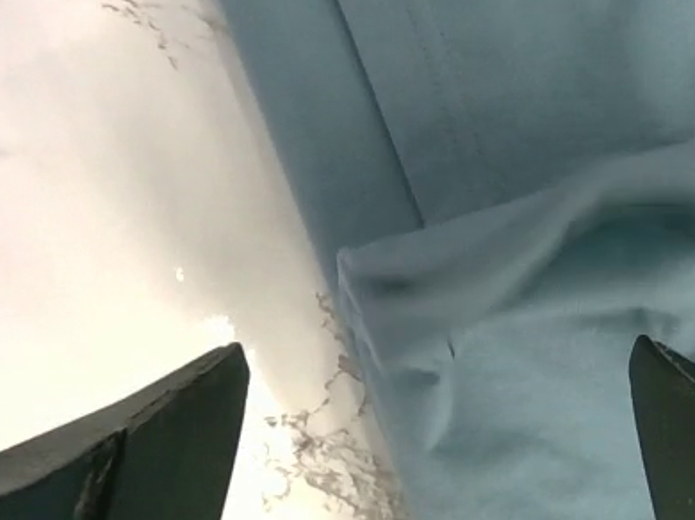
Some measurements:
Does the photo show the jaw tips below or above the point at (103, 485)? In the photo, the jaw tips are above the point at (103, 485).
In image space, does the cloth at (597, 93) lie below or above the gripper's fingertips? The cloth at (597, 93) appears above the gripper's fingertips in the camera image.
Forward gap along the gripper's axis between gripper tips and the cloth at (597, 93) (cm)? Approx. 10.4 cm.
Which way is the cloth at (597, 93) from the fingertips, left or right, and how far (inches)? 2.0 in to the right to line up with the cloth at (597, 93).
